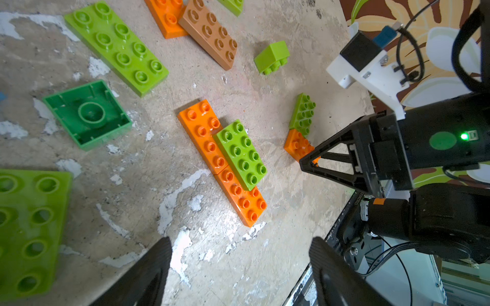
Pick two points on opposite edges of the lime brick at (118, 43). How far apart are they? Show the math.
Physical size: about 3.0 cm
Endpoints: (101, 59), (131, 31)
Apparent size = sqrt((131 - 101)^2 + (59 - 31)^2) = 41 px
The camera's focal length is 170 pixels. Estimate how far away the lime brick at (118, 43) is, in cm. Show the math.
Depth = focal length * physical size / apparent size = 170 * 3.0 / 41 = 12.4 cm
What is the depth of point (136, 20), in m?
0.151
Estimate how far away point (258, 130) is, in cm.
21.5
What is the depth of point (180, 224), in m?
0.149
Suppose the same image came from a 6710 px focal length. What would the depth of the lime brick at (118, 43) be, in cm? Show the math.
Depth = focal length * physical size / apparent size = 6710 * 3.0 / 41 = 491.0 cm
